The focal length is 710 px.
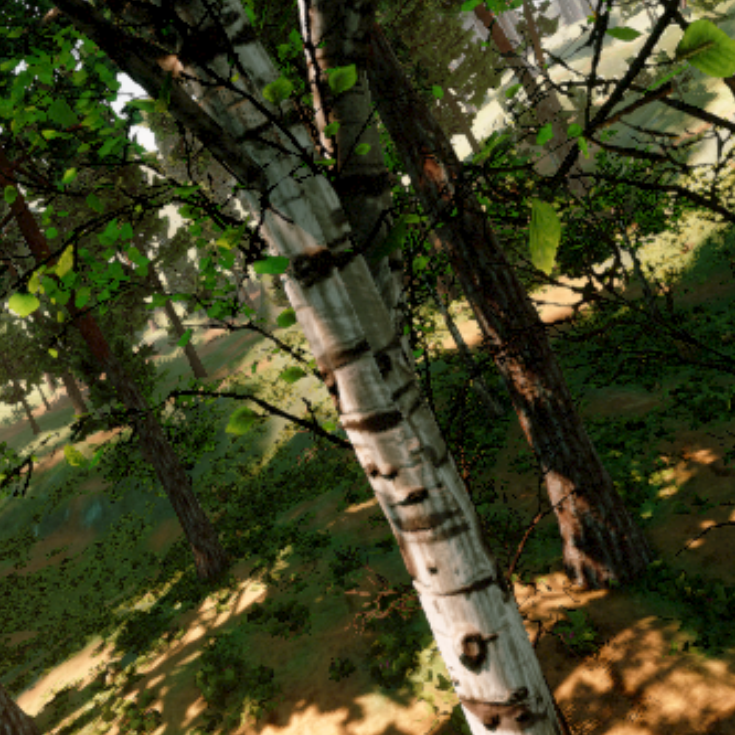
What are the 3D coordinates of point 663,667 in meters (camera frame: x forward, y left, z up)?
(10.19, -3.54, -3.58)

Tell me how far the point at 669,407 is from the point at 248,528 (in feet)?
38.0

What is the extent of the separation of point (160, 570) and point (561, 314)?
15665 mm

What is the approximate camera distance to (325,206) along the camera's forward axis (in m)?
4.14

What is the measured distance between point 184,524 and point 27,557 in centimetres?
1835

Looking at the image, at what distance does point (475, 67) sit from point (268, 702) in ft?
149

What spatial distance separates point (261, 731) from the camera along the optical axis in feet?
37.8

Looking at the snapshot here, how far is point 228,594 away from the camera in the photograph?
15.7 meters

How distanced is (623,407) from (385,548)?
6259mm

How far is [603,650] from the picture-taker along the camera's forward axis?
1088 cm

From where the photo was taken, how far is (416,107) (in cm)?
1035

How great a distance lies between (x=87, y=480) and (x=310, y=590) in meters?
24.7

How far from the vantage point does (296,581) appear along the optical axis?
48.8 ft

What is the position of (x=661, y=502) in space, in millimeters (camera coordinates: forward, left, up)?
(13503, -4854, -2126)

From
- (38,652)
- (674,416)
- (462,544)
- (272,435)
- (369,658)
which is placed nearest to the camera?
(462,544)

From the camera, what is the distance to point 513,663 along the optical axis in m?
4.62

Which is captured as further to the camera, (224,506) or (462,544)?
(224,506)

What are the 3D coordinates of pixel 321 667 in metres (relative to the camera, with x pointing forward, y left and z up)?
(12.25, 0.87, -4.67)

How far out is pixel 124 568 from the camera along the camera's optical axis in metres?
29.2

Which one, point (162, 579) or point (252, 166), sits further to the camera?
point (162, 579)

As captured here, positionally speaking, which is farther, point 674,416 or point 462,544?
point 674,416

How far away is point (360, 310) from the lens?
423 centimetres

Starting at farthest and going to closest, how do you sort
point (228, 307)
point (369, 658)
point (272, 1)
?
point (272, 1)
point (369, 658)
point (228, 307)
